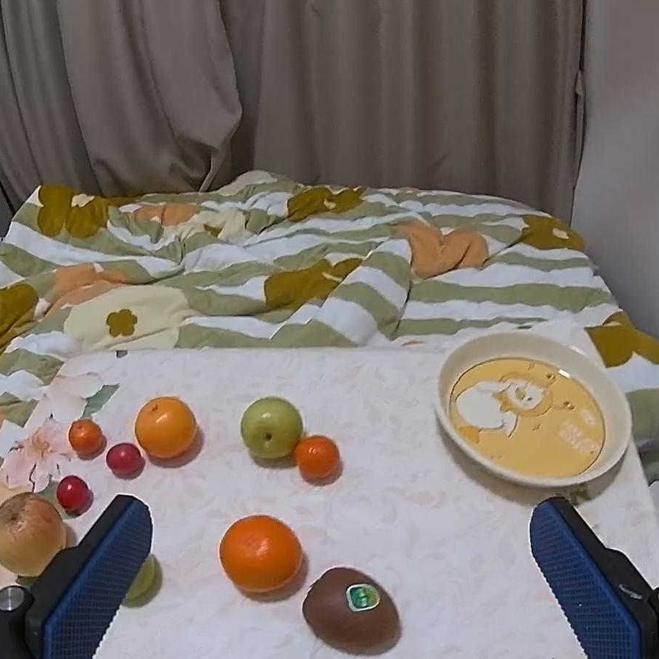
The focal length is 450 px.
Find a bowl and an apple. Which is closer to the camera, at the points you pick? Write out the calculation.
Bowl: pixel (534, 411), depth ≈ 41.8 cm
Apple: pixel (270, 428), depth ≈ 37.1 cm
Comparison: 37.1 < 41.8
Answer: apple
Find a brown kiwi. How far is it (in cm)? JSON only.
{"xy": [351, 613], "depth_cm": 25.6}
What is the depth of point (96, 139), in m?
1.207
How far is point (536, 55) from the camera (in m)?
1.076
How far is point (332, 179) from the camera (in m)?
1.483
